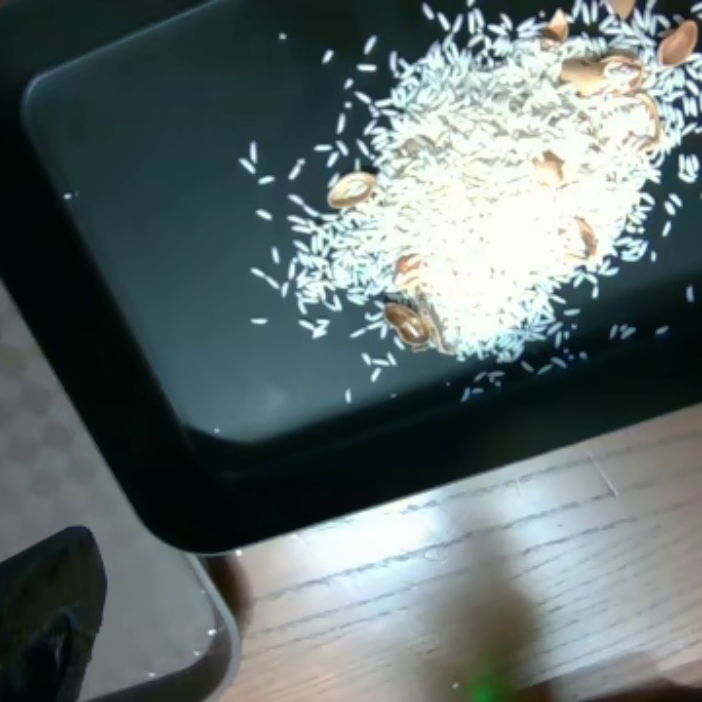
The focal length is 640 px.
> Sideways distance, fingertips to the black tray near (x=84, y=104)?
Left 112 mm.
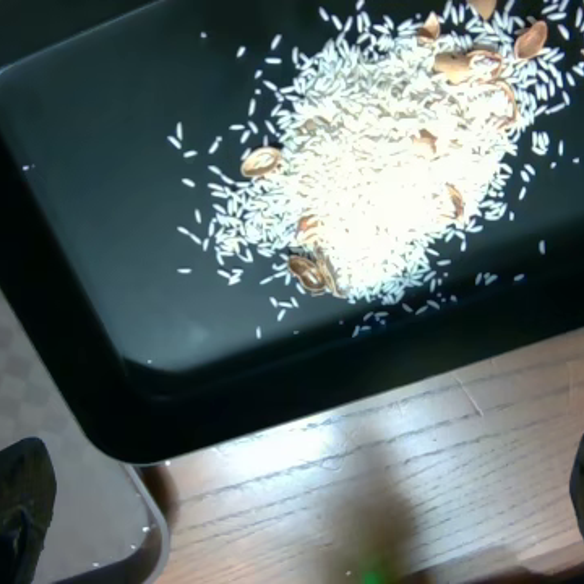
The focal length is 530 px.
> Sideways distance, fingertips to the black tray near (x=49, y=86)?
Left 107 mm.
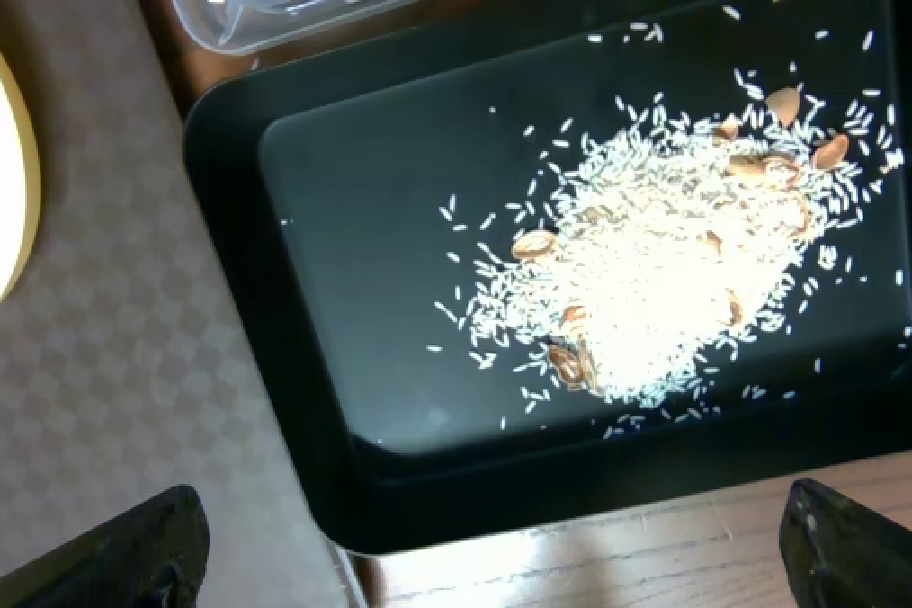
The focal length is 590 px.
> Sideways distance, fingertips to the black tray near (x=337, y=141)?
Left 59 mm.
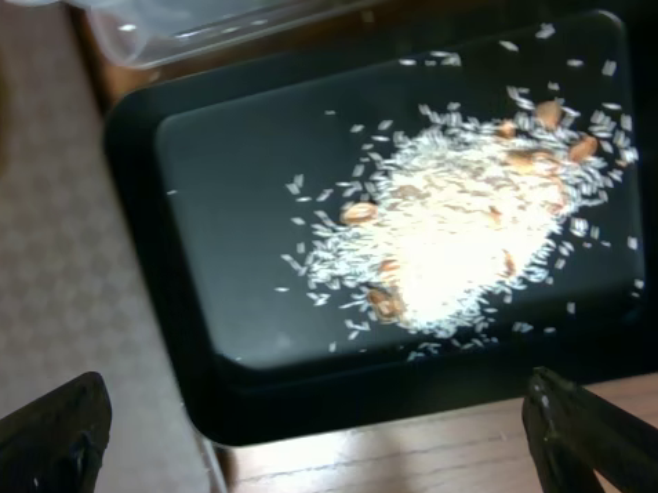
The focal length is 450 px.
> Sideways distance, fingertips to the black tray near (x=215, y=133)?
Left 51 mm.
